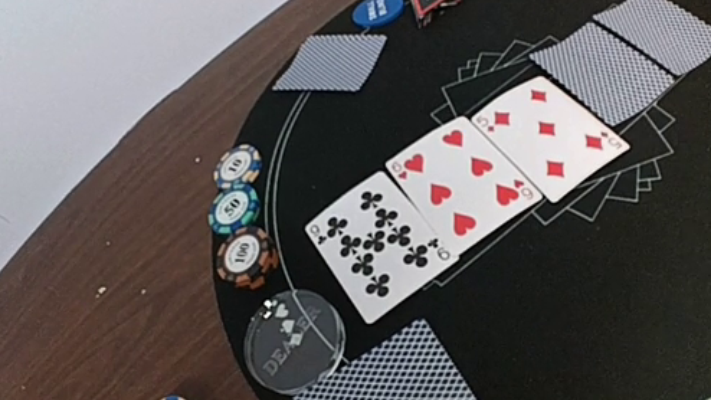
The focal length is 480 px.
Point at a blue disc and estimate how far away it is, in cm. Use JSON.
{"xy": [380, 9], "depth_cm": 40.5}
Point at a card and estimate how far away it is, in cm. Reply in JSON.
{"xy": [380, 249], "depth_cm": 27.8}
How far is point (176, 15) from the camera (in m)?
0.44
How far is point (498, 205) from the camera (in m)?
0.27
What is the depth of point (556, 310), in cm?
22.6
